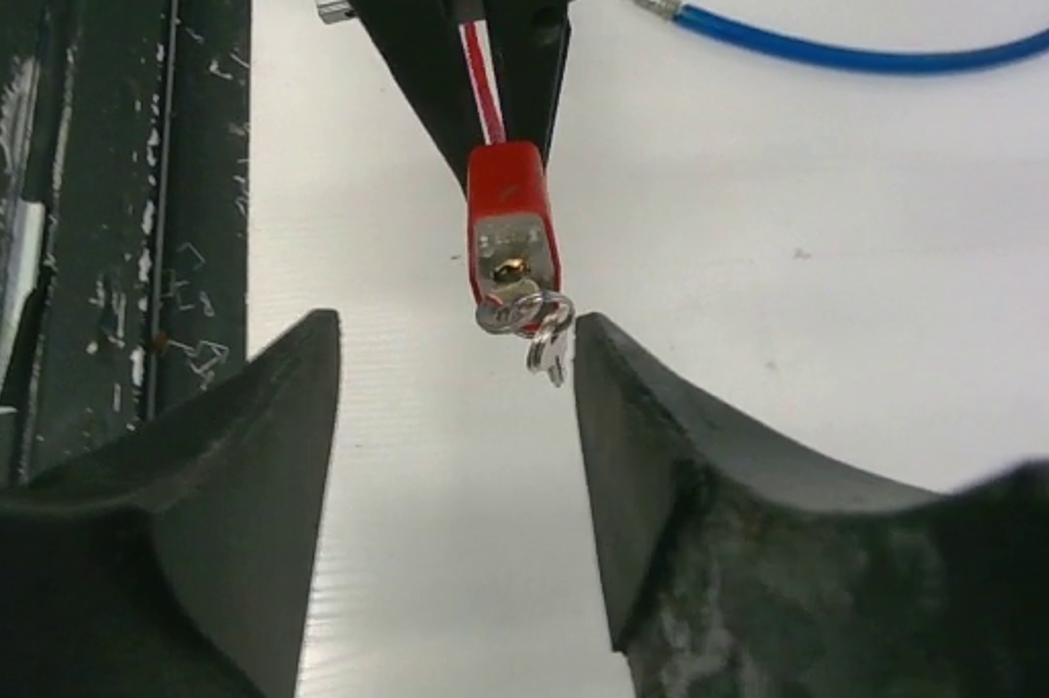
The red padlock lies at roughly 17 cm from the camera.
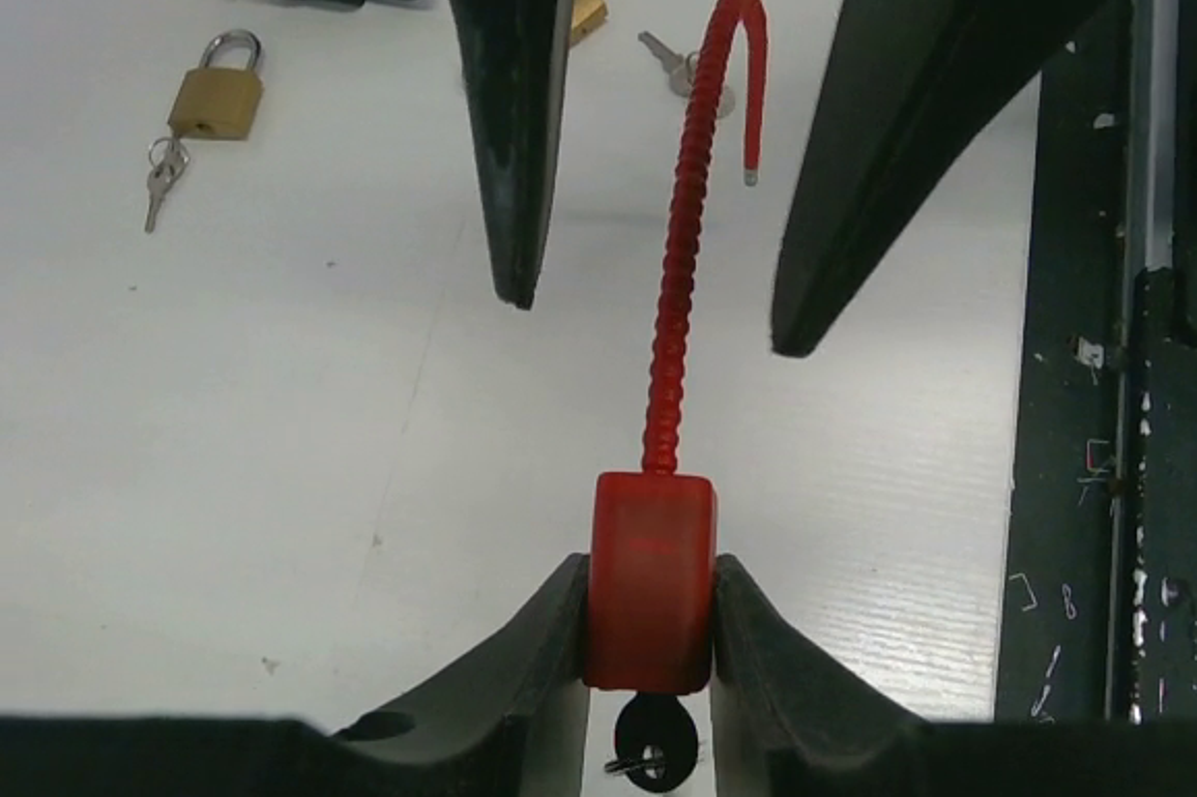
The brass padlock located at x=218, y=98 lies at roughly 37 cm from the camera.
